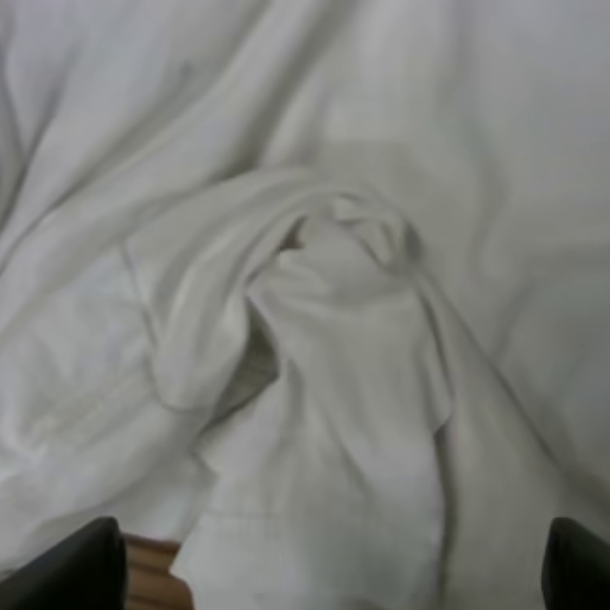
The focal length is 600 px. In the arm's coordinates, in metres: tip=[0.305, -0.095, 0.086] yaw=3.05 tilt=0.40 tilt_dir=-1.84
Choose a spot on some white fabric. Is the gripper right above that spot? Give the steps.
White fabric: at (316, 210)
Spot straight below the gripper: (314, 425)
Error right in the image ≈ 0.001 m
Error up in the image ≈ 0.066 m
Image right, in the arm's axes = (cos(yaw), sin(yaw)) = (cos(3.05), sin(3.05)) = (-0.996, 0.091)
Image up, in the arm's axes = (-sin(yaw), cos(yaw)) = (-0.091, -0.996)
Move = error right × image right + error up × image up = 0.001 × (-0.996, 0.091) + 0.066 × (-0.091, -0.996) = (-0.007, -0.066) m
Target = tip + move = (0.305, -0.095) + (-0.007, -0.066) = (0.298, -0.161) m
Distance to move = √((-0.007)² + (-0.066)²) = 0.066 m
Lined up (within 0.02 m)? 0.066 ≥ 0.02, so no
